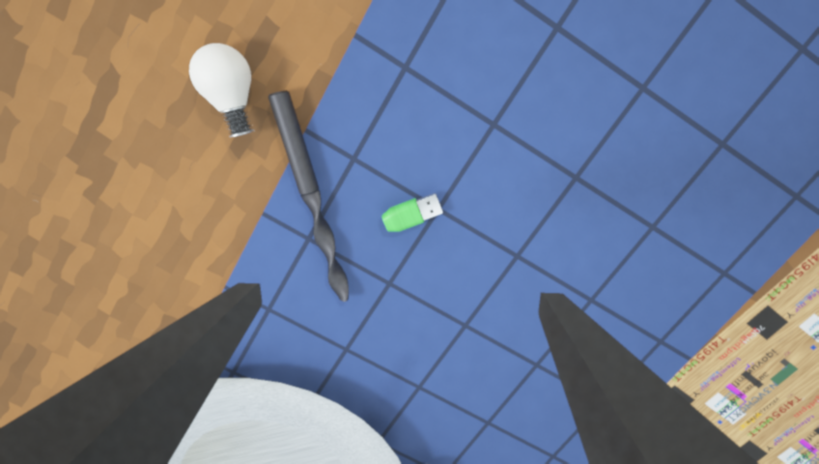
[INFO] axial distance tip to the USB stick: 11.0cm.
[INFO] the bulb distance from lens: 21.8cm.
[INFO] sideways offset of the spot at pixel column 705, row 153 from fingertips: 16.4cm to the right.
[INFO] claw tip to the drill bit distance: 12.3cm.
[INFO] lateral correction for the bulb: Left.
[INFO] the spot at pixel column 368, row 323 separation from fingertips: 14.8cm.
